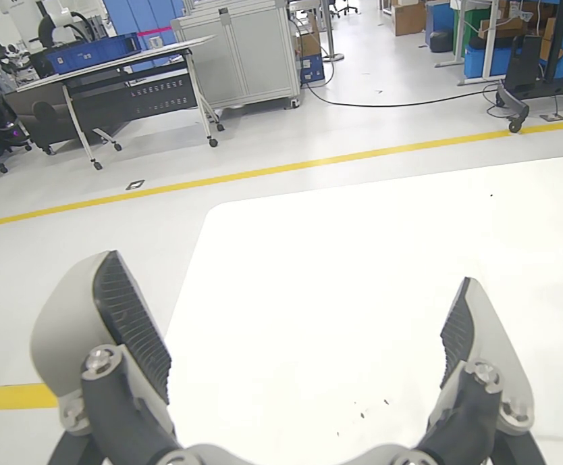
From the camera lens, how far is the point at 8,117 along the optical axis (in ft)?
12.872

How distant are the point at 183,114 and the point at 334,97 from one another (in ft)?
5.433

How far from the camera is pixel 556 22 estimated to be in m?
1.934

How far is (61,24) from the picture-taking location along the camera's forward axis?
3282 mm

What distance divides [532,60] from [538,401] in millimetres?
2578

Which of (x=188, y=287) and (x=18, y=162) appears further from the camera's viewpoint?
(x=18, y=162)

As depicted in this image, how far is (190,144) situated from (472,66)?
8.597ft

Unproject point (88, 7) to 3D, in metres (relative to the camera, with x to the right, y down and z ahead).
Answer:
(-3.327, -3.881, 5.884)

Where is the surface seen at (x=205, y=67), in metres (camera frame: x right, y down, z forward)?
(-0.678, -1.470, 3.062)

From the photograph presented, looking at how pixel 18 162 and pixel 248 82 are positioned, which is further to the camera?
pixel 18 162

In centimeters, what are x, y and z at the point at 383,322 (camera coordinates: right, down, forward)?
(10.3, 9.1, 31.4)

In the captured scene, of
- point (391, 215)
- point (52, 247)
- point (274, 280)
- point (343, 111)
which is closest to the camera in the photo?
point (274, 280)

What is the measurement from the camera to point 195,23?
9.486 ft

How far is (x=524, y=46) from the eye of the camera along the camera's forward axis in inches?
76.37

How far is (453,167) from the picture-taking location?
1829 mm

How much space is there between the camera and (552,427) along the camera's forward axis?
0.209 metres

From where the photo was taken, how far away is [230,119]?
10.783ft

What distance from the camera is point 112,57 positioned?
2577 millimetres

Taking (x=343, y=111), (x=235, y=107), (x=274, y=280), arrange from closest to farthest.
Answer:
(x=274, y=280), (x=343, y=111), (x=235, y=107)

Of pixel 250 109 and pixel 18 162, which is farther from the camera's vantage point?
pixel 18 162

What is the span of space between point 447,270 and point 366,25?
6.558 meters

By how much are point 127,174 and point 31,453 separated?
6.971 feet

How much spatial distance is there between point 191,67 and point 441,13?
10.560 feet
